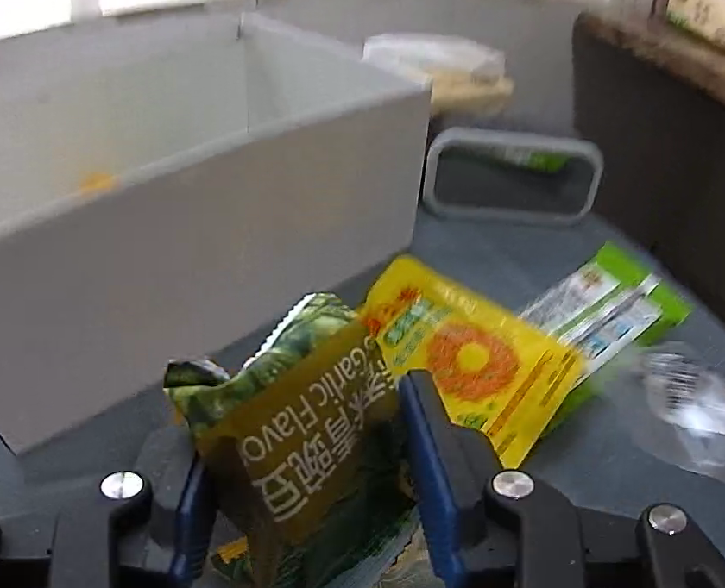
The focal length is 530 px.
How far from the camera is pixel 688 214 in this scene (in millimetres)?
1199

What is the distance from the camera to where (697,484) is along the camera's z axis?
233 mm

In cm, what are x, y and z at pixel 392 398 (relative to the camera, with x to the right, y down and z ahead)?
(0.7, 2.3, 11.3)

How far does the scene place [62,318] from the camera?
0.199 m

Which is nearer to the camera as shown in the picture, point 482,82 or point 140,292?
point 140,292

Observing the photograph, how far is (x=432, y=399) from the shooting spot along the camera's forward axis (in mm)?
107

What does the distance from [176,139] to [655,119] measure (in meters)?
0.899

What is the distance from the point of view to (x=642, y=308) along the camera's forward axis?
1.007 feet

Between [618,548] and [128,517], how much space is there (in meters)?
0.077

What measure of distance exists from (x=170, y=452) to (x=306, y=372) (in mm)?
29

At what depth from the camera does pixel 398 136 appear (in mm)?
295

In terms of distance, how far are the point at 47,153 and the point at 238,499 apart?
351 mm

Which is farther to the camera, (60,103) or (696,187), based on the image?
(696,187)

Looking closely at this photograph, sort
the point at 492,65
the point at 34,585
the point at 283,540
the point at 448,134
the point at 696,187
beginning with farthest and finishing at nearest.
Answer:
the point at 696,187 > the point at 492,65 > the point at 448,134 > the point at 283,540 > the point at 34,585

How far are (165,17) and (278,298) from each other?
32.2 cm

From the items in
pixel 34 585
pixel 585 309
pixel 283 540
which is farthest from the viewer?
pixel 585 309

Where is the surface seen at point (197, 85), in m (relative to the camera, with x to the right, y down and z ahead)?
(-0.134, -0.169, 0.394)

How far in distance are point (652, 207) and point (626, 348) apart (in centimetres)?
98.4

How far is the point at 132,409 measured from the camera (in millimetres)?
250

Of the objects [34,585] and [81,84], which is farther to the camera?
[81,84]

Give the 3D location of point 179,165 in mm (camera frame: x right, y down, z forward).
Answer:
(-75, -52, 203)

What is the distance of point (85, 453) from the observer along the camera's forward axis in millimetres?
227

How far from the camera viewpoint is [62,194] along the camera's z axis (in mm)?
357
